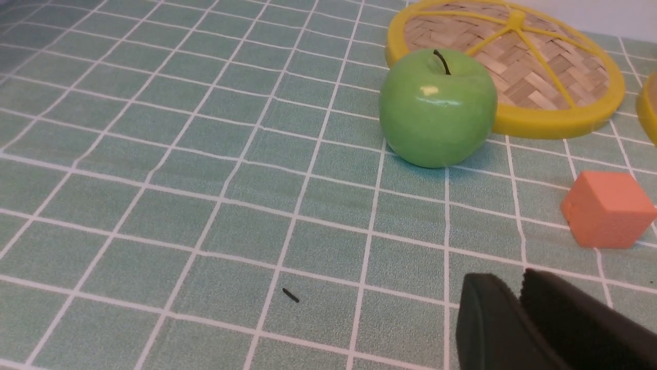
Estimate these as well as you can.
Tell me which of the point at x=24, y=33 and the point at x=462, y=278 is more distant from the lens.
the point at x=24, y=33
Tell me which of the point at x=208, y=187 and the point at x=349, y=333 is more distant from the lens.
the point at x=208, y=187
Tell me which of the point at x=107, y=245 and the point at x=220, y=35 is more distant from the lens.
the point at x=220, y=35
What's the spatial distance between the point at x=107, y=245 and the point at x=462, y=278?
0.202 m
